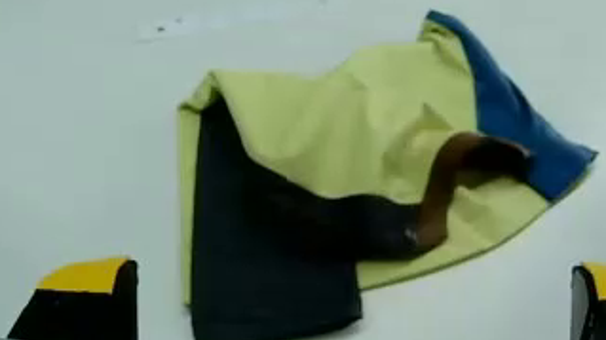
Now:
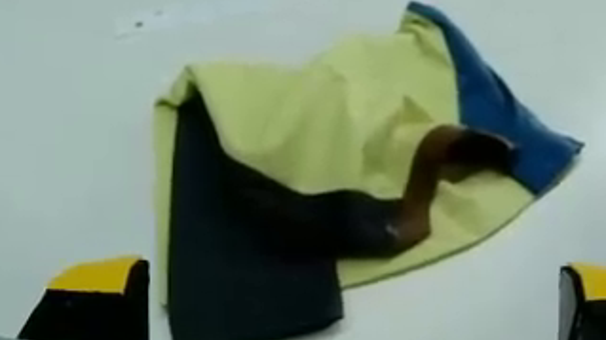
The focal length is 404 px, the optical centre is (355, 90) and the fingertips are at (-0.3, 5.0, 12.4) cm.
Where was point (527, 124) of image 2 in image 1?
[542, 132]
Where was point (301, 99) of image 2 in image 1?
[322, 106]
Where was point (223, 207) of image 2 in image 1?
[245, 210]
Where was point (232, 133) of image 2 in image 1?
[255, 138]
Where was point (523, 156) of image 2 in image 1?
[538, 164]
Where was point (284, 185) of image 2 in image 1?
[305, 189]
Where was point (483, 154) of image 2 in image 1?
[500, 162]
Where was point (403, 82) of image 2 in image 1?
[422, 90]
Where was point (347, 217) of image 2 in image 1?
[367, 221]
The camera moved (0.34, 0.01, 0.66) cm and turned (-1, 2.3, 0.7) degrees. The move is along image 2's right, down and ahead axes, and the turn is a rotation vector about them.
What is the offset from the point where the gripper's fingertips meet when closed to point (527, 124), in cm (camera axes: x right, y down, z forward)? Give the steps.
Match in image 1: (542, 132)
Lens distortion: too large to triangulate
Depth ~ 31.1 cm
Right of the camera ~ 14.2 cm
Down from the camera ~ 2.8 cm
Offset = (right, down, depth) - fingertips = (14.2, 2.8, 31.1) - (-0.3, 5.0, 12.4) = (14.5, -2.2, 18.7) cm
Would closing now pinch that exact spot? no
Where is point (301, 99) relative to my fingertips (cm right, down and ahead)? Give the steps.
Match in image 1: (322, 106)
Lens distortion: small
Without the rotation = (322, 106) rotated by (1, -2.3, -0.7) degrees = (306, 99)
Disparity in x = 306 - 301 = 5 px, too small to triangulate
Depth ~ 27.4 cm
Right of the camera = (x - centre x) * depth / focal length = (301 - 355) * 27.4 / 404 = -3.7 cm
Down from the camera = (y - centre y) * depth / focal length = (99 - 90) * 27.4 / 404 = 0.6 cm
Offset = (right, down, depth) - fingertips = (-3.7, 0.6, 27.4) - (-0.3, 5.0, 12.4) = (-3.4, -4.4, 15.0) cm
Would closing now pinch that exact spot? no
